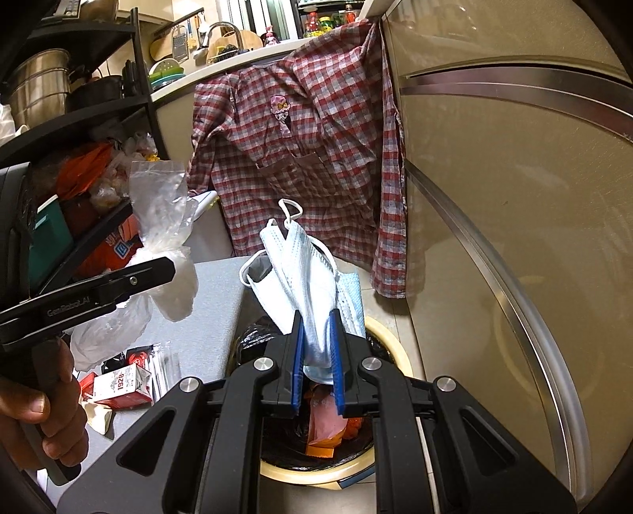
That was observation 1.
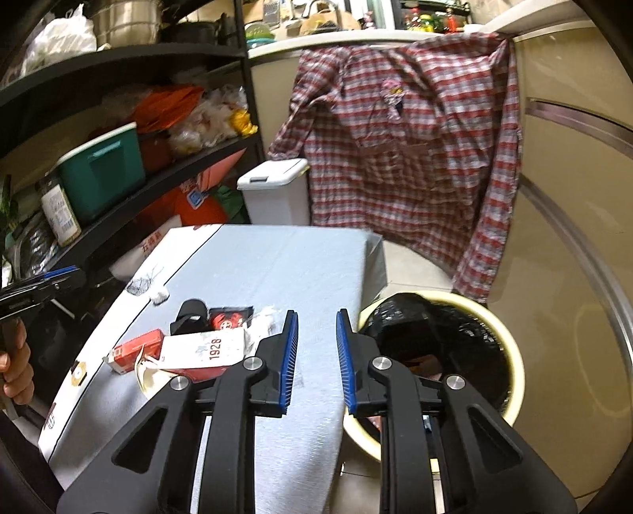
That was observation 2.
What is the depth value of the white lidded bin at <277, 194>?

Around 74.7 cm.

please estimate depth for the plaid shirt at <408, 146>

Maybe 65.5 cm.

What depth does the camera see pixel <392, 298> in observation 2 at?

I'd estimate 32.0 cm.

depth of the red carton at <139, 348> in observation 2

Approximately 25.1 cm.

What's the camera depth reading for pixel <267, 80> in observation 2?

The camera is 72.0 cm from pixel <267, 80> in observation 2.

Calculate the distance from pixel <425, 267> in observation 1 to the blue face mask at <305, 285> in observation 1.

Best guess: 35.6 cm.

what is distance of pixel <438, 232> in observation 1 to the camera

33.6 cm or so.

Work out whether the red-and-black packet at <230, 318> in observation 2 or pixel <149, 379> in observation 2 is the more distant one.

The red-and-black packet at <230, 318> in observation 2.

